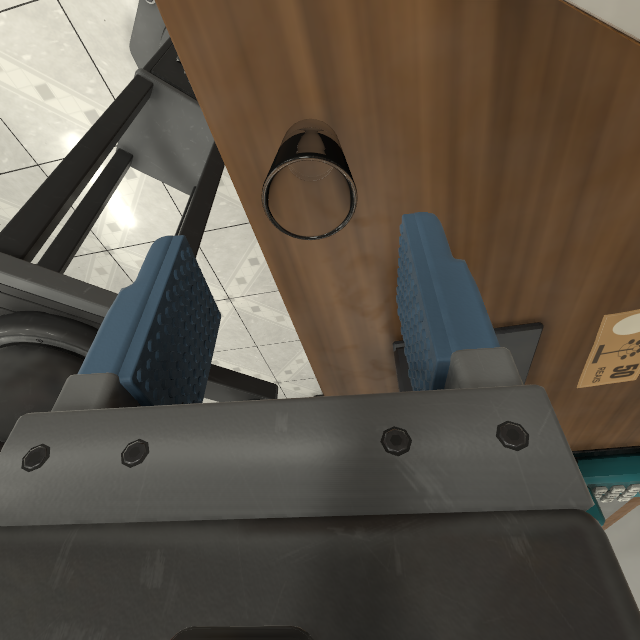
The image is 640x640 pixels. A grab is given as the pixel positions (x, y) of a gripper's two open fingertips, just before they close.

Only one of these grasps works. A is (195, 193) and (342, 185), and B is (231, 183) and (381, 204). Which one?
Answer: B

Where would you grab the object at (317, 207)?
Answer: [[247, 168], [373, 173]]

